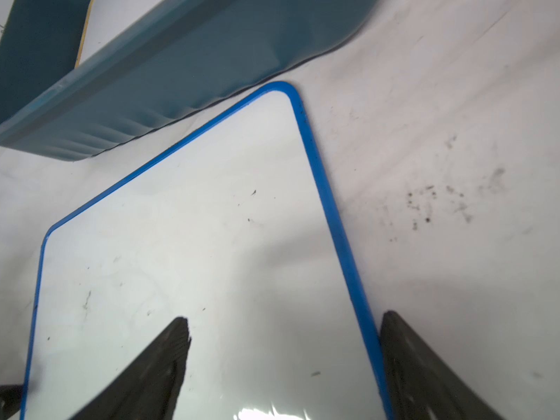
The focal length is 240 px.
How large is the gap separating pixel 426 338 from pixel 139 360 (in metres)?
0.103

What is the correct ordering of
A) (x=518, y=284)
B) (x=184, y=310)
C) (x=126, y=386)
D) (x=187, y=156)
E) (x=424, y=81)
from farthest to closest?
(x=187, y=156), (x=184, y=310), (x=424, y=81), (x=518, y=284), (x=126, y=386)

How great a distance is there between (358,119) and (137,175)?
0.181 metres

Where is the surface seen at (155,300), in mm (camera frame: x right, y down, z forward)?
(-84, 57, 161)

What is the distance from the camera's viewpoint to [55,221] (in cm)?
25.1

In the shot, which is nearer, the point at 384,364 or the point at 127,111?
the point at 384,364

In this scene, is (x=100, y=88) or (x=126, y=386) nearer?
(x=126, y=386)

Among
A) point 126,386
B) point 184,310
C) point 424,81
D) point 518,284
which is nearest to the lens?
point 126,386

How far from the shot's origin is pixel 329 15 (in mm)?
110

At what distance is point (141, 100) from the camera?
14.8cm

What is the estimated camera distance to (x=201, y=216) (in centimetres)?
15.8

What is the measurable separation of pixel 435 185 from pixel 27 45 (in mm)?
406

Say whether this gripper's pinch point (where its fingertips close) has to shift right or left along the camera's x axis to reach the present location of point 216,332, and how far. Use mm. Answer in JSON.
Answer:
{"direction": "left", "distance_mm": 37}

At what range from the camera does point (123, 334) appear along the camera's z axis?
0.167 metres

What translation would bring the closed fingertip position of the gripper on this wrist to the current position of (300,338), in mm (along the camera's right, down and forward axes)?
(10, 10, 19)

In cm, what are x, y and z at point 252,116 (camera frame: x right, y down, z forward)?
(-1.8, -5.9, 15.5)

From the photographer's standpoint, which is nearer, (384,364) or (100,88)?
(384,364)

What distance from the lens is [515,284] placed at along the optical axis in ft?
0.283

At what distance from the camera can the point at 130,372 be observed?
6.8cm

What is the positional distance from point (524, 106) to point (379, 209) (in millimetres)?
67

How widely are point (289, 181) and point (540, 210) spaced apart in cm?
10.3

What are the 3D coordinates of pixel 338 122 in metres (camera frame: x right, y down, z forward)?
(0.032, -0.045, 0.128)

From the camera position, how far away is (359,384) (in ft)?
0.333

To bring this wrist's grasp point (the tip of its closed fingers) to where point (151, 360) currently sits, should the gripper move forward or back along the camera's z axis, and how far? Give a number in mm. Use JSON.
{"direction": "back", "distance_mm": 24}

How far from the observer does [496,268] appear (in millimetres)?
89

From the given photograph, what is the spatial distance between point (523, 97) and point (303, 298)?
124 mm

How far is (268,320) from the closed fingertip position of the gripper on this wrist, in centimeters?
2.9
